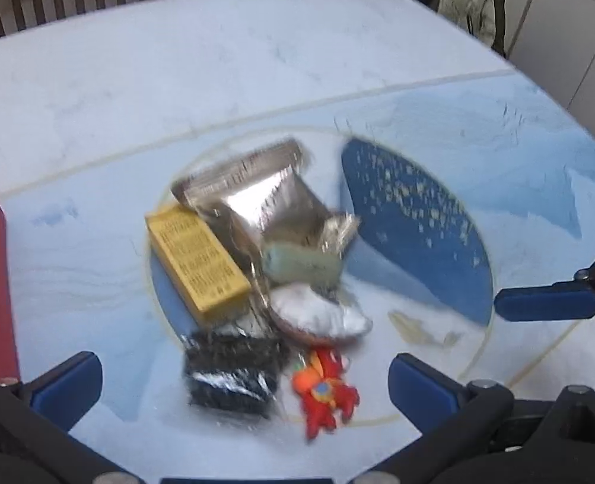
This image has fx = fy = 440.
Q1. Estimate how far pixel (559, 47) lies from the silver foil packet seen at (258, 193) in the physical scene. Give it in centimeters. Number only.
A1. 203.2

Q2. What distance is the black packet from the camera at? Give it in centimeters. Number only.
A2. 20.0

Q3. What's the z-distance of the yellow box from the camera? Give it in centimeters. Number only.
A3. 23.2

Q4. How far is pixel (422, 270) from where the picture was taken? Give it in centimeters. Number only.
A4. 29.2

